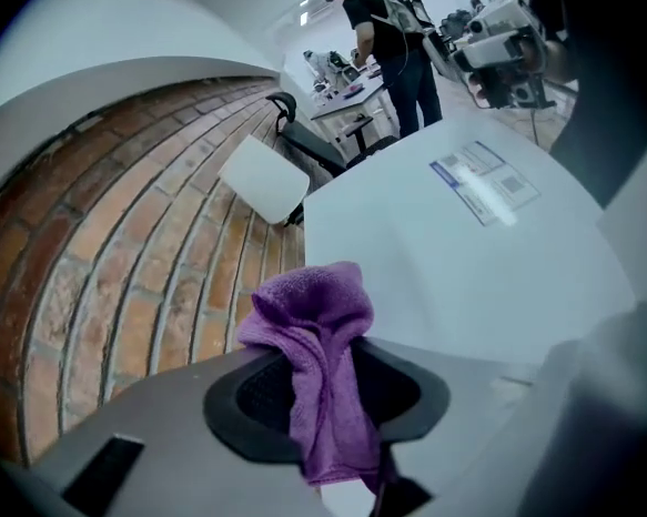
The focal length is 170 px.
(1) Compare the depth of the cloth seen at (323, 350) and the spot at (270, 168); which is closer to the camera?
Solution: cloth seen at (323, 350)
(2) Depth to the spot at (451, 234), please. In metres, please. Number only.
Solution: 0.115
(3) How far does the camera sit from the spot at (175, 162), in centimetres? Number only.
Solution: 27.1
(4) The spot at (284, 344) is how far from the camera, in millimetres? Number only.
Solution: 77
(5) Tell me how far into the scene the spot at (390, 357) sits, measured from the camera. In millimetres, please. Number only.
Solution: 68
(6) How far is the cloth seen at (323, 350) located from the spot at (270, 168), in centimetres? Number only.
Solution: 35.9
